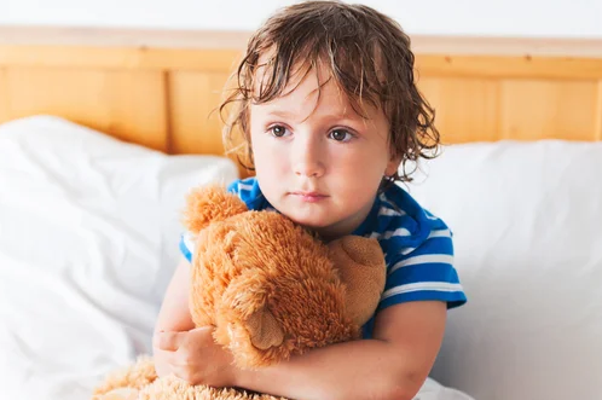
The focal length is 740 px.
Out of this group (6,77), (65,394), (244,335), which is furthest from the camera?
(6,77)

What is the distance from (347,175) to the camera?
0.83 meters

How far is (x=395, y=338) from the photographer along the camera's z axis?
2.81 feet

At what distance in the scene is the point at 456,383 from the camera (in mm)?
1134

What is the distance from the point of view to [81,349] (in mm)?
1128

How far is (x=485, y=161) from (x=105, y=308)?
69 cm

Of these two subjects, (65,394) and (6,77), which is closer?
(65,394)

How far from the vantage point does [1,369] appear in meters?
1.07

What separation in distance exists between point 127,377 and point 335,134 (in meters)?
0.41

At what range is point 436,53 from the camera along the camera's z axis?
1.42 metres

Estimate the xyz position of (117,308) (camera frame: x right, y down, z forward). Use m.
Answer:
(-0.29, 0.17, 1.19)

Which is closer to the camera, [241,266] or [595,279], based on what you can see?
[241,266]

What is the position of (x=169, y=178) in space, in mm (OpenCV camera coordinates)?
(-240, -40, 1358)

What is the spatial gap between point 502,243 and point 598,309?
0.18m

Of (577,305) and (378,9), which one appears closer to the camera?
(577,305)

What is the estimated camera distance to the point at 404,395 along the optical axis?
843 millimetres

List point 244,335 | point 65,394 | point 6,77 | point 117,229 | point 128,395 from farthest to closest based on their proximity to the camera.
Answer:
point 6,77
point 117,229
point 65,394
point 128,395
point 244,335

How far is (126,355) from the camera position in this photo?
1132mm

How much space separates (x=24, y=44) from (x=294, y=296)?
39.4 inches

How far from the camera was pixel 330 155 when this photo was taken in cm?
82

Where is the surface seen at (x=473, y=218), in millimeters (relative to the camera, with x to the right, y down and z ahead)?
(286, 30, 1234)

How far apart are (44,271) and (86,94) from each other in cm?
44

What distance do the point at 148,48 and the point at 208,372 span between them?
0.85m
